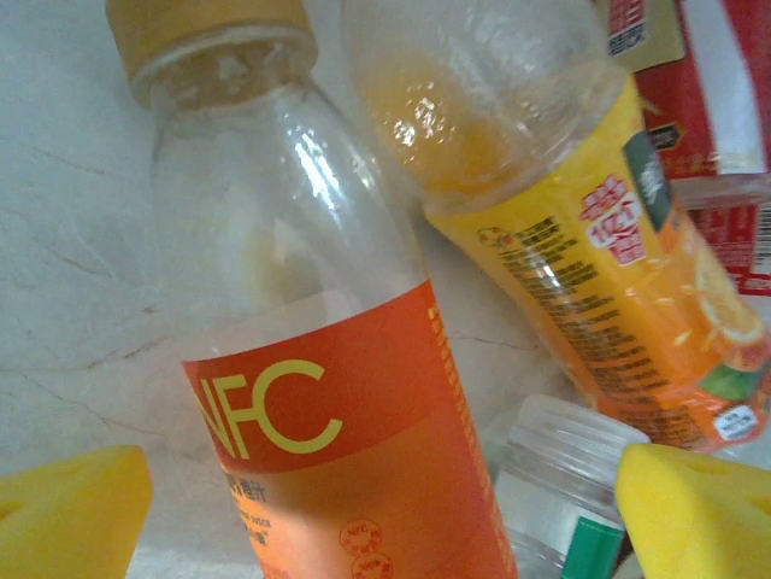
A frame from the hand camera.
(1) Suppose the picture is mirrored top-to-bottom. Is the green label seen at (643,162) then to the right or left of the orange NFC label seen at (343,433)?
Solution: right
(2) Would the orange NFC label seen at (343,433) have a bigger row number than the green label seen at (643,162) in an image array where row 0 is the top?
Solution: yes
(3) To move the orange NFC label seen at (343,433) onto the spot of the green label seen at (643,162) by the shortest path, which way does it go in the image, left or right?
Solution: right
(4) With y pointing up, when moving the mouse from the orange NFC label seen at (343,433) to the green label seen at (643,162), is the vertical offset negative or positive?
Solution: positive
